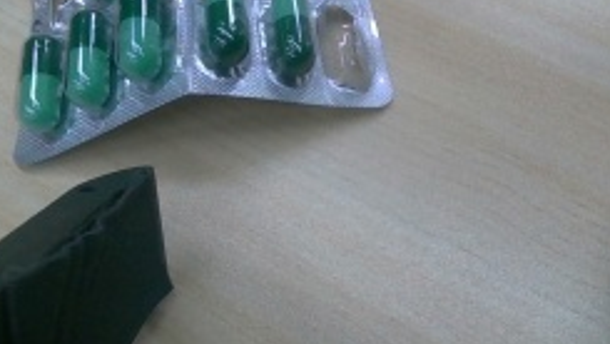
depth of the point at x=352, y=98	10.8 centimeters
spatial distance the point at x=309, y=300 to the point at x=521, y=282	3.8 centimeters
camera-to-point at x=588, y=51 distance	11.2 centimeters
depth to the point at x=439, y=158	10.6 centimeters
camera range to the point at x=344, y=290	9.8 centimeters
